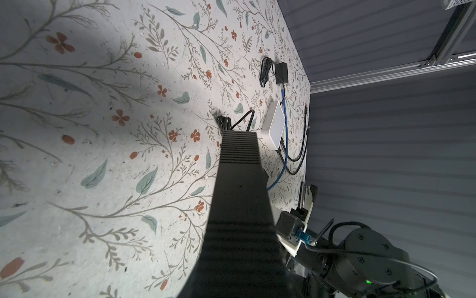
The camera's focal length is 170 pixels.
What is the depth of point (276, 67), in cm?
46.4
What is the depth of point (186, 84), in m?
0.22
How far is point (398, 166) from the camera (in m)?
0.65
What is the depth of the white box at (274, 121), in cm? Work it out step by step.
Physical size ~ 10.9 cm
Edge pixels: (267, 146), (279, 104)
Apparent size = sqrt((279 - 267)**2 + (146 - 104)**2) = 44 px
Distance = focal length * physical size / apparent size = 170 * 10.9 / 44 = 42.1 cm
